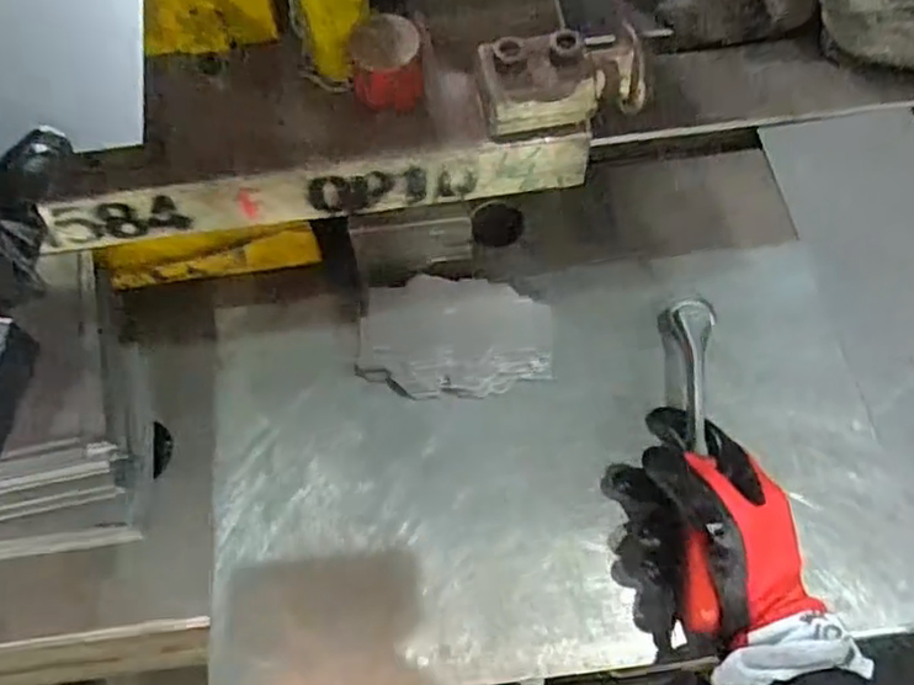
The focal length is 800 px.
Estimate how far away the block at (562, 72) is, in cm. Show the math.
Edges: (482, 92), (646, 66)
True span ≈ 9.0 cm
Span in pixels = sqrt((646 - 482)^2 + (92 - 66)^2) = 166 px
Depth = focal length * true span / span in pixels = 800 * 9.0 / 166 = 43.4 cm
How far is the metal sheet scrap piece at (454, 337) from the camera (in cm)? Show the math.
Edges: (358, 333), (554, 344)
True span ≈ 12.7 cm
Span in pixels = sqrt((554 - 358)^2 + (344 - 333)^2) = 196 px
Depth = focal length * true span / span in pixels = 800 * 12.7 / 196 = 51.8 cm
